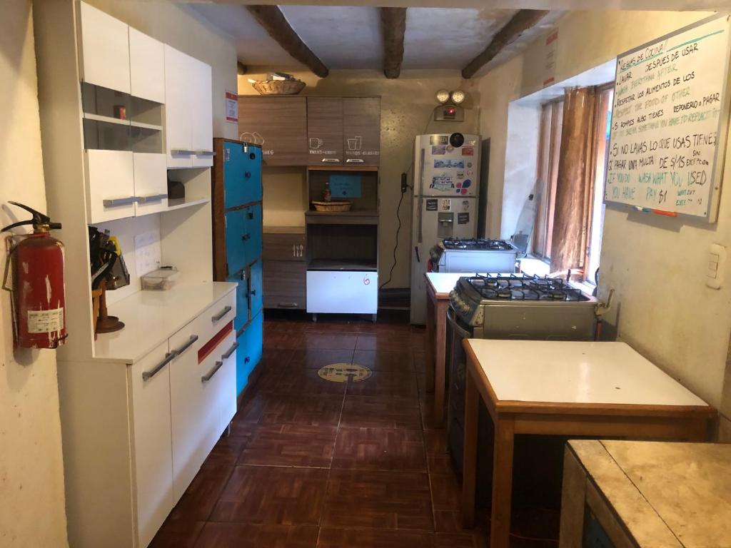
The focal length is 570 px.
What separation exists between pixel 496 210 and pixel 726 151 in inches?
122

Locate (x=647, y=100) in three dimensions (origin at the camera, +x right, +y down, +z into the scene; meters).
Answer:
(1.09, -0.67, 2.19)

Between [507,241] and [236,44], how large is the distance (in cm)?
264

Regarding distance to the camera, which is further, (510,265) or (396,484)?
(510,265)

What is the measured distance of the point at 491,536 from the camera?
1.88 metres

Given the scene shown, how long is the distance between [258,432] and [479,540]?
55.3 inches

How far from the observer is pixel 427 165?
5066mm

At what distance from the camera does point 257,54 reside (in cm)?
495

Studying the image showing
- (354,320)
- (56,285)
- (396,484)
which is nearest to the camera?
(56,285)

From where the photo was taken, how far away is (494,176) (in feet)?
16.3

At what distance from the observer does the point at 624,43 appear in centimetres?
250

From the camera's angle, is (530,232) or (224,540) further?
(530,232)

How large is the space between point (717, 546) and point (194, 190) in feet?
9.04

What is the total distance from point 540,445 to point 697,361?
0.83 meters

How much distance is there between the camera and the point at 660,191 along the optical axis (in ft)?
6.82

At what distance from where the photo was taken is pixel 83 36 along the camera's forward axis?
1805 millimetres

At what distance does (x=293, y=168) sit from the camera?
19.3ft

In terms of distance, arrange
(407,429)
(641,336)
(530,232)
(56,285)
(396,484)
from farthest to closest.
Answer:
(530,232) → (407,429) → (396,484) → (641,336) → (56,285)

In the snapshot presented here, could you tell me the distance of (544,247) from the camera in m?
4.43

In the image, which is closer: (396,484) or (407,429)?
(396,484)

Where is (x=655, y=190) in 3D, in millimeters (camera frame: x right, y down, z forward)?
(1079, -309, 2113)

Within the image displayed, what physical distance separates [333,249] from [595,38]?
3470 mm

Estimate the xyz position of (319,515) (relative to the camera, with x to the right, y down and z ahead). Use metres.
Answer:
(-0.20, 1.05, 2.46)
